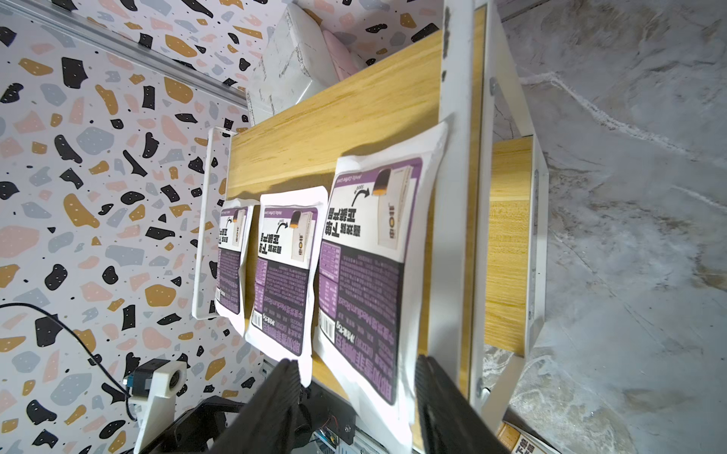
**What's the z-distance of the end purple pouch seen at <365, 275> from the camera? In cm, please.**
12.1

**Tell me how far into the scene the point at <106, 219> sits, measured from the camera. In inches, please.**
22.8

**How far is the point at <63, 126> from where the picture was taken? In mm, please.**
527

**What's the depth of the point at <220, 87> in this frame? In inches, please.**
28.3

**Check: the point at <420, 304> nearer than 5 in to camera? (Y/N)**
Y.

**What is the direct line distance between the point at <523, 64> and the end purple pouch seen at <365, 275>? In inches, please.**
18.1

